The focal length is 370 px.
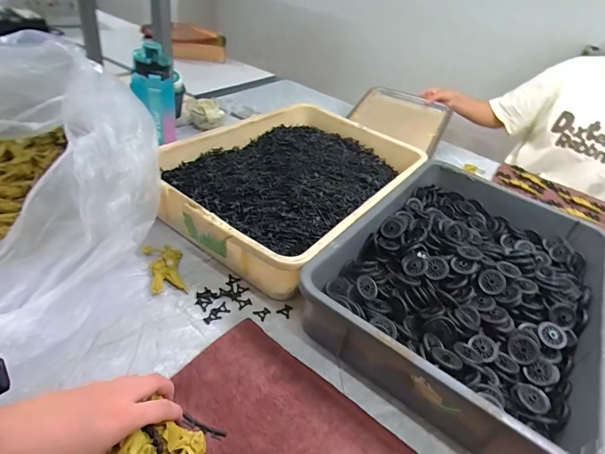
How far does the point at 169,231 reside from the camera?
0.64m

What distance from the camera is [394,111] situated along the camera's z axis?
1160 millimetres

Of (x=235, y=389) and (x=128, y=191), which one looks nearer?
(x=235, y=389)

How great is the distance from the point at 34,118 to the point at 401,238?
2.118 feet

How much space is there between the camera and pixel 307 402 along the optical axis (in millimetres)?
437

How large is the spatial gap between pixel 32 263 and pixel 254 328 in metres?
0.29

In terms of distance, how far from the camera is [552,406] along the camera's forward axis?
1.514 ft

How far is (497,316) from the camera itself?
1.764 ft

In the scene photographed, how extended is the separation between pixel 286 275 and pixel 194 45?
3.852ft

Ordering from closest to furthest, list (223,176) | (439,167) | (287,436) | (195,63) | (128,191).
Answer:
(287,436) → (128,191) → (223,176) → (439,167) → (195,63)

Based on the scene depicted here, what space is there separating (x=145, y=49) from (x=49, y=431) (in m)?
0.70

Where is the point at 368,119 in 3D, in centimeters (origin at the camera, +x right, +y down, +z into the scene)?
(20.9, -34.1, 118.4)

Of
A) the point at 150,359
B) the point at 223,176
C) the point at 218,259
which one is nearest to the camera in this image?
the point at 150,359

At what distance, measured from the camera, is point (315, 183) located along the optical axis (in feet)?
2.33

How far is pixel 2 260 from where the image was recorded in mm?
452

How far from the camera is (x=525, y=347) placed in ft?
1.67

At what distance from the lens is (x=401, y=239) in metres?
0.64

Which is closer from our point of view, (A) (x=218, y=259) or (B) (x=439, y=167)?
(A) (x=218, y=259)

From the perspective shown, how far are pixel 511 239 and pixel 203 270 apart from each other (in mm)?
590

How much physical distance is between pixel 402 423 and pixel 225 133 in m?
0.60

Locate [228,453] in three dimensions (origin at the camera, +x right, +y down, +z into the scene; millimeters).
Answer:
(-76, 232, 380)

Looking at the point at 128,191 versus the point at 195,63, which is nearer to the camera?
the point at 128,191

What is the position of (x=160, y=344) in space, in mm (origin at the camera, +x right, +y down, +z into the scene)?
(-179, 148, 469)
